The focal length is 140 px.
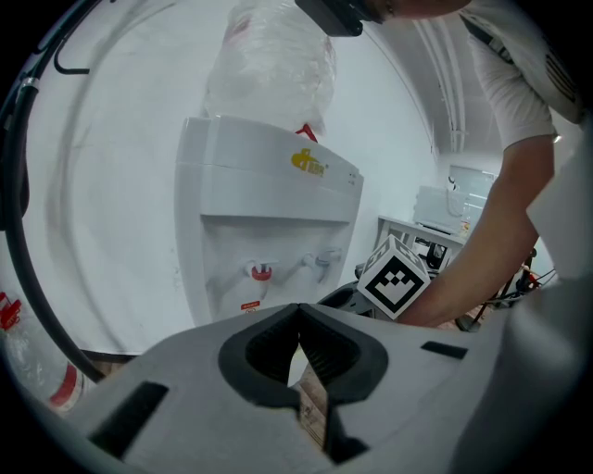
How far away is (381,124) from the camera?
689 mm

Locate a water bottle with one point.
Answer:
[273, 56]

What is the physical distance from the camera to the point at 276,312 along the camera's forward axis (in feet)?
0.30

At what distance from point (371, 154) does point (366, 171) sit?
124mm

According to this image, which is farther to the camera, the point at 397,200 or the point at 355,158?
the point at 397,200

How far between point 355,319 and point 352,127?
0.82m

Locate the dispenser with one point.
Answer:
(270, 214)

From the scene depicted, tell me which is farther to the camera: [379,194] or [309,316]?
[379,194]

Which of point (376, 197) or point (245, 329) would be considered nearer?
point (245, 329)

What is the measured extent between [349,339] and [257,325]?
2.07 inches

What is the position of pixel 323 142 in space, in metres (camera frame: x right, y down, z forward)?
(0.114, -0.398, 0.515)

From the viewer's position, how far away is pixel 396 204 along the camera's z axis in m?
1.03

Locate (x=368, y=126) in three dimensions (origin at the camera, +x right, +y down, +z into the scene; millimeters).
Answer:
(415, -640, 631)

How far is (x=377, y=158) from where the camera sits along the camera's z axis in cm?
75.0

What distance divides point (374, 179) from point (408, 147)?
0.76 m

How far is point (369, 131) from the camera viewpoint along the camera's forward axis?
0.65 meters

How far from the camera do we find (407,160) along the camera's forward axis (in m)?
1.00

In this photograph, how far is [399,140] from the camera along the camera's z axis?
0.86 m

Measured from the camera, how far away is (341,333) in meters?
0.06
